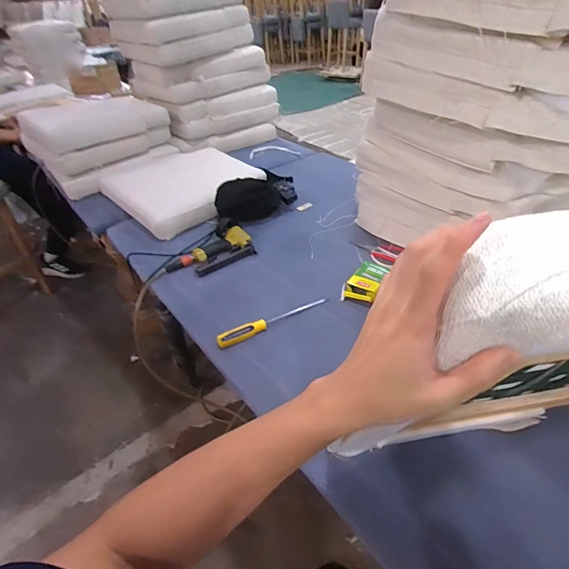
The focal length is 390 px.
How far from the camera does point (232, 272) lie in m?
1.112

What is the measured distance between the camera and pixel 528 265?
251 millimetres

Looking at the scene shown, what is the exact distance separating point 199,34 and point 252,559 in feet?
6.344

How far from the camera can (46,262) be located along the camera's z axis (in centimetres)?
233.0

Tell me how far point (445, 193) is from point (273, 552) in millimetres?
1150

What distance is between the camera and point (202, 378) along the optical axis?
5.567 ft

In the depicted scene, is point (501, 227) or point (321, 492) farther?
point (321, 492)

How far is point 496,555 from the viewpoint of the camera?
0.512 m

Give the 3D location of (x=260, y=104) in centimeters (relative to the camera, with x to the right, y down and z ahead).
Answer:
(-11.2, -86.4, 188.1)

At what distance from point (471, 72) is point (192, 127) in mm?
1334

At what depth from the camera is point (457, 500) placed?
22.31 inches

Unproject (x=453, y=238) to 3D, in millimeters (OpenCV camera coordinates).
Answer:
(109, -30, 249)

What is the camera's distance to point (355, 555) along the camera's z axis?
3.971 ft

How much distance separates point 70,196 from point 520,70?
4.582 feet

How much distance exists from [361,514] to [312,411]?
0.399m

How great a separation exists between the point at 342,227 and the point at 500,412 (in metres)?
0.731

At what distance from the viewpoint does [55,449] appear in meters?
1.666

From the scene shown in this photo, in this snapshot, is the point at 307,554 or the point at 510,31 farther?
the point at 307,554

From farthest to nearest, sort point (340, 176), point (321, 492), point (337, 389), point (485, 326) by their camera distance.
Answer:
1. point (340, 176)
2. point (321, 492)
3. point (337, 389)
4. point (485, 326)

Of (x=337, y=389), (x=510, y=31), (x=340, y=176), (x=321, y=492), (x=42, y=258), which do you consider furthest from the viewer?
(x=42, y=258)

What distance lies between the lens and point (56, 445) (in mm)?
1687

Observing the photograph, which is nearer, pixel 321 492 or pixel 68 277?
pixel 321 492

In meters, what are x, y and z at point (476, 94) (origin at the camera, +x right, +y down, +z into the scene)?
(0.388, -0.384, 0.776)
